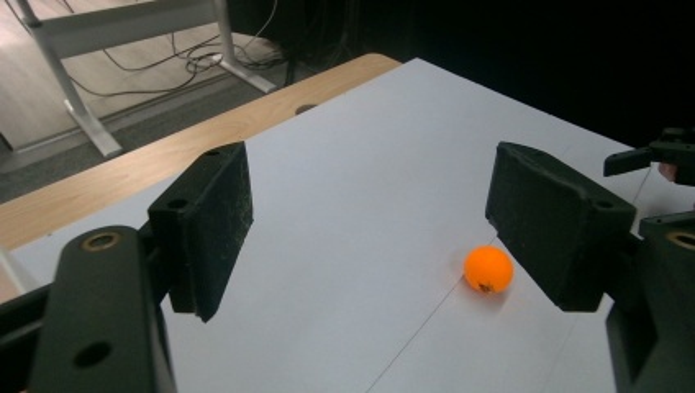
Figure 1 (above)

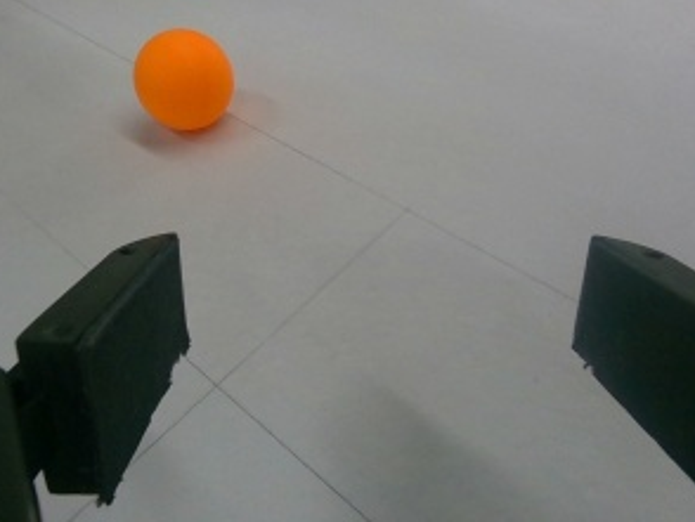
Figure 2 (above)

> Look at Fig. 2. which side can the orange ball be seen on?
Left.
